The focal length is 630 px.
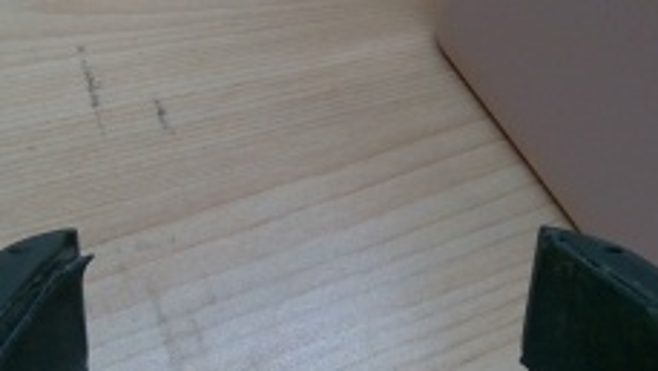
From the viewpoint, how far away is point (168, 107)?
214 mm

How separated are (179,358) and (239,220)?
0.158ft

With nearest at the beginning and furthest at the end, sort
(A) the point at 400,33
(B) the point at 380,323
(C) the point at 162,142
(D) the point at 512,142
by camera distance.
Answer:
(B) the point at 380,323
(C) the point at 162,142
(D) the point at 512,142
(A) the point at 400,33

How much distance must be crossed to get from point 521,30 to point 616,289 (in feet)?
0.47

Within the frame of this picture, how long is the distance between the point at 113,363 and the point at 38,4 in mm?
145

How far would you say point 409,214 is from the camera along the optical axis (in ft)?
0.69

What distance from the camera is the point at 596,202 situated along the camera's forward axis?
0.667 ft

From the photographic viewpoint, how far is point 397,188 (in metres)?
0.21

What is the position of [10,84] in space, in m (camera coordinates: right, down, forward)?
(-0.111, -0.035, 0.207)

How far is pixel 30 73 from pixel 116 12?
4.2 cm

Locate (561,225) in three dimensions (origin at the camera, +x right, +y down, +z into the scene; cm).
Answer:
(7.5, 1.4, 21.6)

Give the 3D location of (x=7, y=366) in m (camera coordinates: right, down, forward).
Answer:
(-0.037, 0.021, 0.066)

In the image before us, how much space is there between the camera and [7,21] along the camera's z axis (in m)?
0.22

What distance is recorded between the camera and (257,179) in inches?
8.08

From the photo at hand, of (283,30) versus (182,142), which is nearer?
(182,142)

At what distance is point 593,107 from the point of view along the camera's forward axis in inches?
7.71

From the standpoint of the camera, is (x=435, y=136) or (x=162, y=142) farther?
(x=435, y=136)

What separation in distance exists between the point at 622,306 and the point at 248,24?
0.621ft

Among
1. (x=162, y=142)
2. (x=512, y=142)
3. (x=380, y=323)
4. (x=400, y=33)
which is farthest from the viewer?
(x=400, y=33)

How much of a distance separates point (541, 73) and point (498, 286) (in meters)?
0.07

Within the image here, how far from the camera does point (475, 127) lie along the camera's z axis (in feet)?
0.77

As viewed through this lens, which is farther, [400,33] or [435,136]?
[400,33]

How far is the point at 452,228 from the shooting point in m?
0.21
